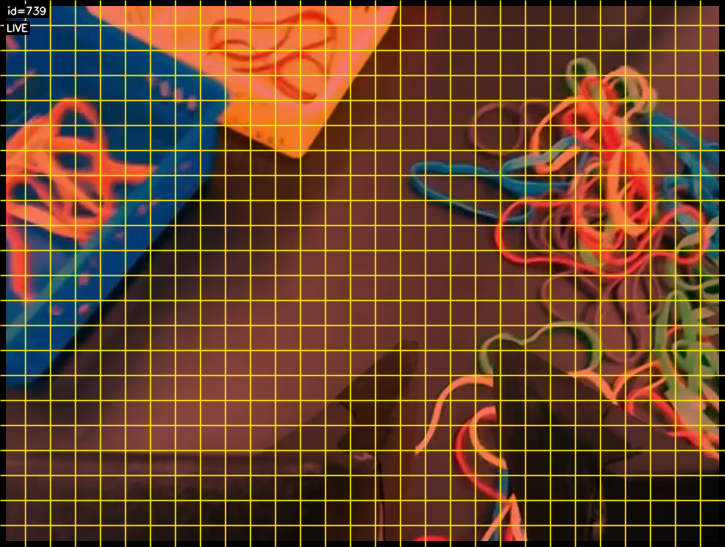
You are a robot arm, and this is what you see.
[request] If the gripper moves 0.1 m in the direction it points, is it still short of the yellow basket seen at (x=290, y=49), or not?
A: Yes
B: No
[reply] A
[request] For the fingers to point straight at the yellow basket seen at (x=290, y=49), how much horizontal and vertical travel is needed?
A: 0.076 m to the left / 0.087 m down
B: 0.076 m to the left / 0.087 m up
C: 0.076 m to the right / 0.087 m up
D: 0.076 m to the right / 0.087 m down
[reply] B
